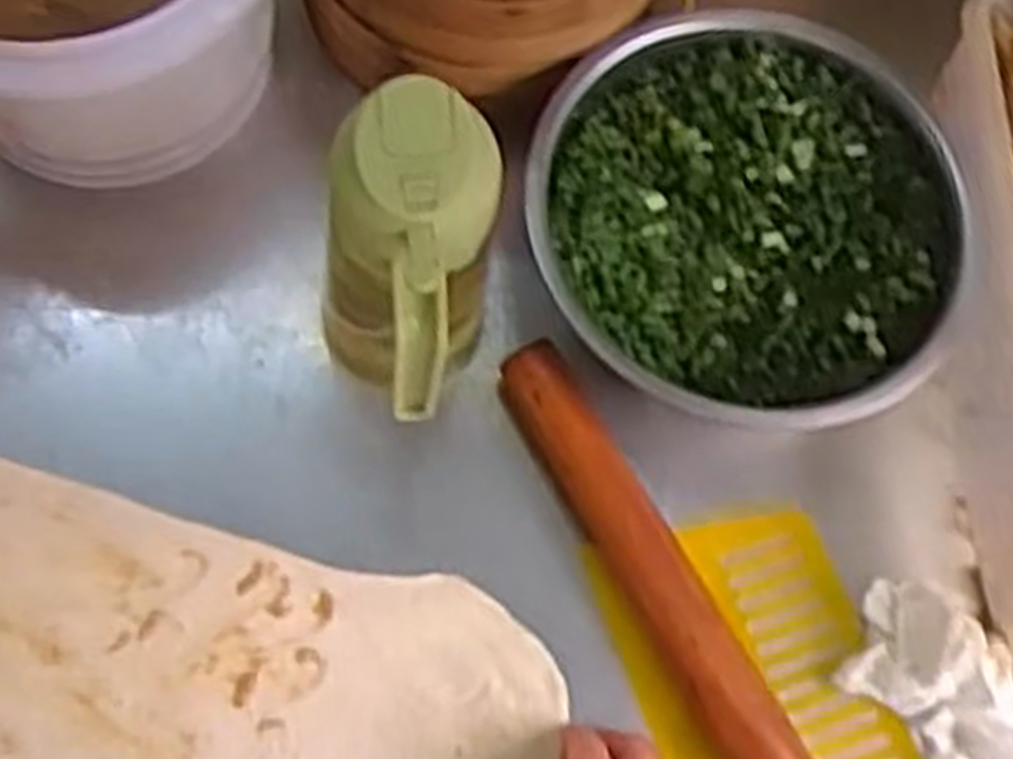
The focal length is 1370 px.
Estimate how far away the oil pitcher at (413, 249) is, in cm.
55.8
